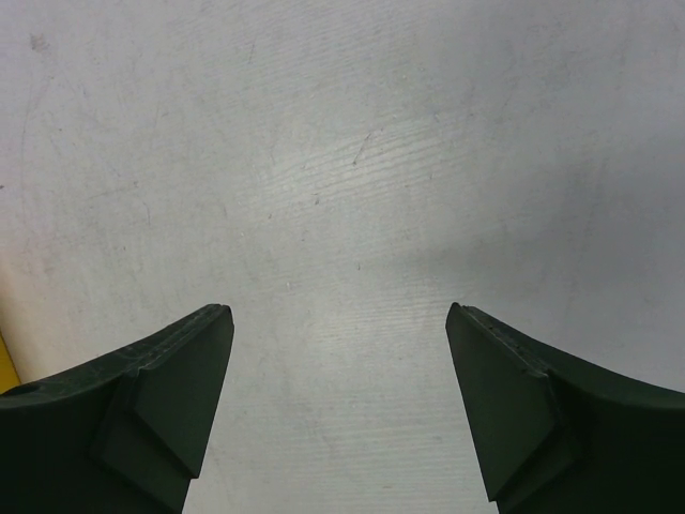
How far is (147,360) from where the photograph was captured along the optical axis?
91mm

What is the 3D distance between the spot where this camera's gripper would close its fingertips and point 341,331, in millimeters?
150

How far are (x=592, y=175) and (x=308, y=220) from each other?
17.3 cm

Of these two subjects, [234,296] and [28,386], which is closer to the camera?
[28,386]

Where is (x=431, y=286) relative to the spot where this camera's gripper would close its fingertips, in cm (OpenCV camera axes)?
(6.2, 0.1, 12.2)

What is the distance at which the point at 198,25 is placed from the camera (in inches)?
11.22

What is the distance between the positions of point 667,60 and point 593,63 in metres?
0.034

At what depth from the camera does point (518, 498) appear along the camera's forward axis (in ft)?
0.306

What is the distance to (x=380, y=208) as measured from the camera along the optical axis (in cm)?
27.2

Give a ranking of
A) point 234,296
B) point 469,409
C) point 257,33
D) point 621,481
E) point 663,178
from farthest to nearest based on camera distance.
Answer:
point 234,296
point 257,33
point 663,178
point 469,409
point 621,481

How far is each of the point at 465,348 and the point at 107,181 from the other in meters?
0.310

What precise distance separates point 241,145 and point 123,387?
0.238 metres

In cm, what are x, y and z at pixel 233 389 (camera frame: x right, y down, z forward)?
(-8.3, 10.5, 33.0)

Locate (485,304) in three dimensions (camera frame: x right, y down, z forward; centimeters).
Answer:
(9.1, 3.1, 26.4)

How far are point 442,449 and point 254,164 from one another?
0.774ft

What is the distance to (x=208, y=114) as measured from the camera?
295mm

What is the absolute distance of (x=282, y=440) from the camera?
0.326 meters

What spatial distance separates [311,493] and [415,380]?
0.428 feet

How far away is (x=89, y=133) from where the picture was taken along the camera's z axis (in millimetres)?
326

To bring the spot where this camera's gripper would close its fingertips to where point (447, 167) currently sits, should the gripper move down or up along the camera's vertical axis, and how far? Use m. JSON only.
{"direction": "up", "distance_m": 0.072}

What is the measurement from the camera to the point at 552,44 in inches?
9.02

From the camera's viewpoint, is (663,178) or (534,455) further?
(663,178)

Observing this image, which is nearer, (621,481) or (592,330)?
(621,481)

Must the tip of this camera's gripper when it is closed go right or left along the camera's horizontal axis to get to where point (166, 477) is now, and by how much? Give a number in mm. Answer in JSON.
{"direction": "left", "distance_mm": 37}

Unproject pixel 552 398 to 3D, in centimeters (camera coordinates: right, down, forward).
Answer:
(3.9, 2.7, 7.7)

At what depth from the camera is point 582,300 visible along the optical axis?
24.7 cm

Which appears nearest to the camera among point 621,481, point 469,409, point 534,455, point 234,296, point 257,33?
point 621,481
